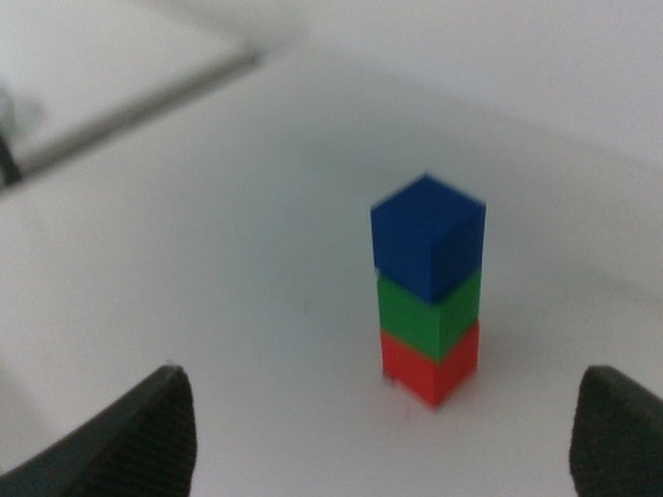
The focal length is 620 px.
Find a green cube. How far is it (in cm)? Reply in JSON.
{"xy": [428, 326], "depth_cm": 39.5}
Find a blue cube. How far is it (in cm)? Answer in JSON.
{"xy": [428, 220], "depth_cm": 36.0}
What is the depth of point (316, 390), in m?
0.461
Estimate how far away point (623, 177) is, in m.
0.611
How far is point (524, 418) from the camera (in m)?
0.431
